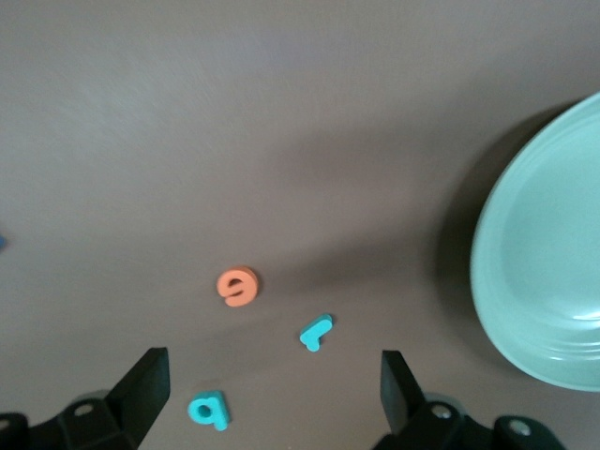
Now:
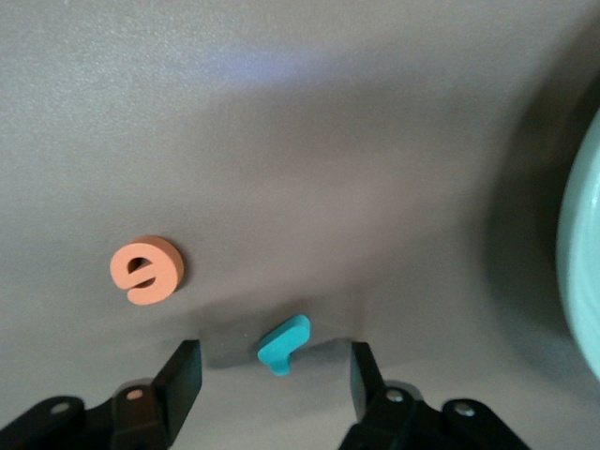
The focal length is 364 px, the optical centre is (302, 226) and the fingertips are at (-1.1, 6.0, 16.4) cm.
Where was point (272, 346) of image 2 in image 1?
[309, 332]
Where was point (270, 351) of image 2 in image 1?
[307, 335]
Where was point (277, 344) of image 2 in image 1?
[312, 331]
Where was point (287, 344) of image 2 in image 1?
[318, 331]
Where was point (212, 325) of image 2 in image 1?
[273, 319]
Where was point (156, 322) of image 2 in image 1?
[240, 317]
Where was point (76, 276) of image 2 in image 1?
[194, 289]
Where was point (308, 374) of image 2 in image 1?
[330, 350]
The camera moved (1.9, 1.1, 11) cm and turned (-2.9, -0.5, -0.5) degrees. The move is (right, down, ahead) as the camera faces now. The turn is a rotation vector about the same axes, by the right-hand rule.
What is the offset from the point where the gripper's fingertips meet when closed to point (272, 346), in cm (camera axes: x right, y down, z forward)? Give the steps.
Same point in image 1: (309, 332)
Lens distortion: small
With the camera's turn undone = (309, 332) rotated by (2.9, 0.5, 0.5) degrees = (311, 312)
Parallax in x = 311 - 272 = 39 px
Pixels from centre = 311 - 302 = 9 px
Depth = (focal length * move right - pixels from centre * move ahead) / parallax = (364 * 1.9 - 9 * 11) / 39 = (691.6 - 99) / 39 = 592.6 / 39 = 15.2 cm
Right of the camera = (x - centre x) * depth / focal length = (272 - 302) * 15.2 / 364 = -1.3 cm
Down from the camera = (y - centre y) * depth / focal length = (346 - 226) * 15.2 / 364 = 5.0 cm
Offset = (right, down, depth) - fingertips = (-1.3, 5.0, 15.2) - (-1.1, 6.0, 16.4) = (-0.2, -1.0, -1.2) cm
Between the fingers? maybe
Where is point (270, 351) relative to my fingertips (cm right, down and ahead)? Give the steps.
Same point in image 1: (307, 335)
Lens distortion: small
With the camera's turn undone = (307, 335) rotated by (2.9, 0.5, 0.5) degrees = (309, 315)
Parallax in x = 309 - 270 = 39 px
Pixels from centre = 309 - 302 = 7 px
Depth = (focal length * move right - pixels from centre * move ahead) / parallax = (364 * 1.9 - 7 * 11) / 39 = (691.6 - 77) / 39 = 614.6 / 39 = 15.8 cm
Right of the camera = (x - centre x) * depth / focal length = (270 - 302) * 15.8 / 364 = -1.4 cm
Down from the camera = (y - centre y) * depth / focal length = (351 - 226) * 15.8 / 364 = 5.4 cm
Offset = (right, down, depth) - fingertips = (-1.4, 5.4, 15.8) - (-1.1, 6.0, 16.4) = (-0.3, -0.6, -0.6) cm
Between the fingers? yes
